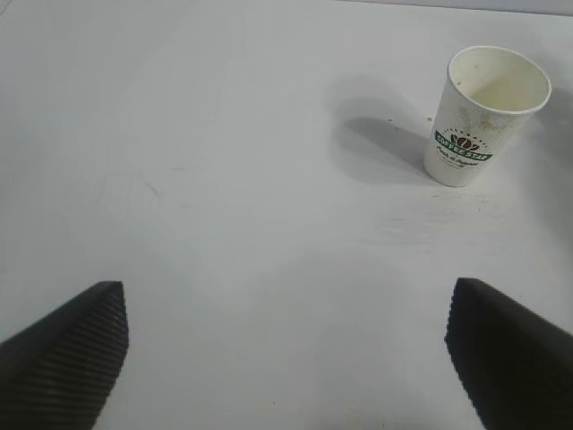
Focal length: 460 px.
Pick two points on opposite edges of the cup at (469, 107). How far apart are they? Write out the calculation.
Actual span ≈ 7.4 cm
Edges: (445, 84), (507, 142)
Span in pixels = √((507 − 445)² + (142 − 84)²) = 85 px
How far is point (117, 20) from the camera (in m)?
0.604
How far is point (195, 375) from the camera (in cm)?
34.8
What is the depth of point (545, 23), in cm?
65.9
